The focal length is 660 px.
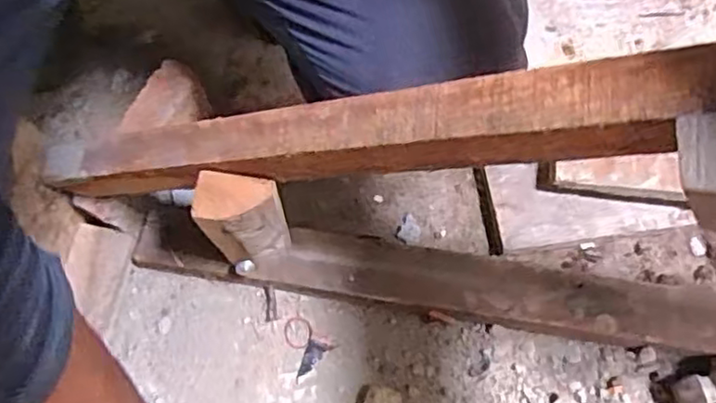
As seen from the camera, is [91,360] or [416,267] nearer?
[91,360]

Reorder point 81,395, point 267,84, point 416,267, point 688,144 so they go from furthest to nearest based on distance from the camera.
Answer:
point 267,84 > point 416,267 > point 81,395 > point 688,144

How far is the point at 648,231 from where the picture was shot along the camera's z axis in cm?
68.1

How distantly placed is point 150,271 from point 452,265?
11.78 inches

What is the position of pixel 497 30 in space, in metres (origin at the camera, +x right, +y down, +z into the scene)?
(0.087, -0.107, 0.412)

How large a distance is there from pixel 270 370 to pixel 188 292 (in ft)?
0.369

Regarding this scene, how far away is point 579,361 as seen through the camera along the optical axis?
63.6 centimetres

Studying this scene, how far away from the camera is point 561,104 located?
0.306 metres

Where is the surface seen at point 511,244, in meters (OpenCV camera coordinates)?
(0.153, 0.043, 0.658)

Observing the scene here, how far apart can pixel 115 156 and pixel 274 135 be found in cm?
16.8

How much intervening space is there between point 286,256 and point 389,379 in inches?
6.01

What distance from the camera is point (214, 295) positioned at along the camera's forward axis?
0.657 m

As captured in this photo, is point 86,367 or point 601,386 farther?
point 601,386

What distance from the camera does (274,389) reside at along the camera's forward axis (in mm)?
630

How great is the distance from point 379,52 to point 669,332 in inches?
15.01

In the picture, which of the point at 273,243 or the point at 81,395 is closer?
the point at 81,395

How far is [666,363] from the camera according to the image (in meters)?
0.628

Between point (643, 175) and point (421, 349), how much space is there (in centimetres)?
27.3

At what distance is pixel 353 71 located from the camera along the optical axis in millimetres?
429

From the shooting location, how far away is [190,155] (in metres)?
0.453

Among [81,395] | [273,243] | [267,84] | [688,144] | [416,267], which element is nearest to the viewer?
[688,144]

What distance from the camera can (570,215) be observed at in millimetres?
664

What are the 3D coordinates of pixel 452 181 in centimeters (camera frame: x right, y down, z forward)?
(10.0, -2.1, 70.0)
